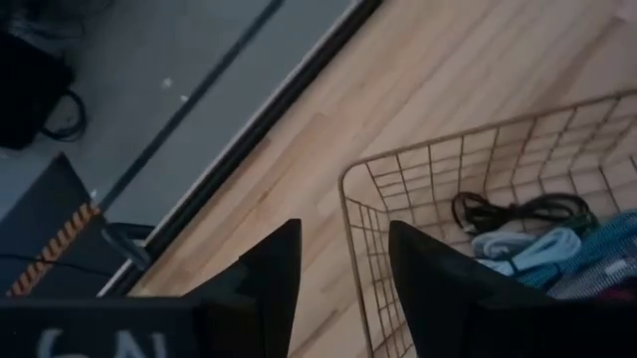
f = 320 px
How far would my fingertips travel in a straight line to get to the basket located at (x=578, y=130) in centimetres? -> 37.8
